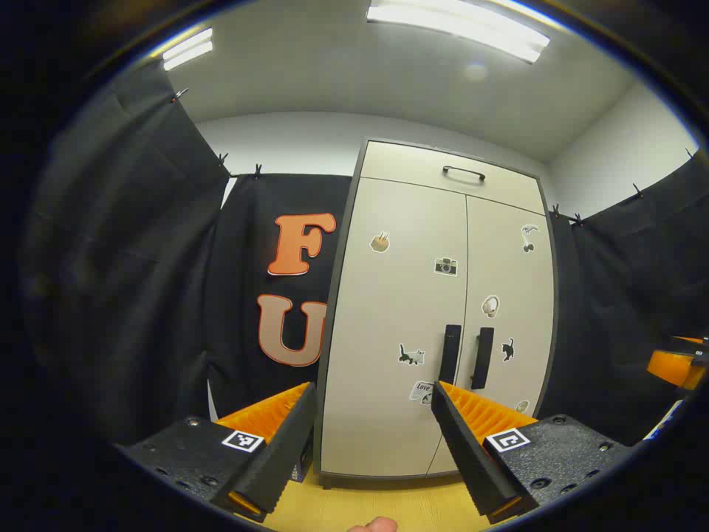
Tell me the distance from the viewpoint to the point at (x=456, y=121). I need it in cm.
approximately 191.7 cm
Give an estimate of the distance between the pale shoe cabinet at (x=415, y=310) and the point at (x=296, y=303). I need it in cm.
approximately 60.2 cm
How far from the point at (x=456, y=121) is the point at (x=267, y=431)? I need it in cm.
approximately 283.3 cm
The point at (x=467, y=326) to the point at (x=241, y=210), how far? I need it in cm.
approximately 107.2 cm
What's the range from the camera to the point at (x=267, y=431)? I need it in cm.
approximately 7.8 cm
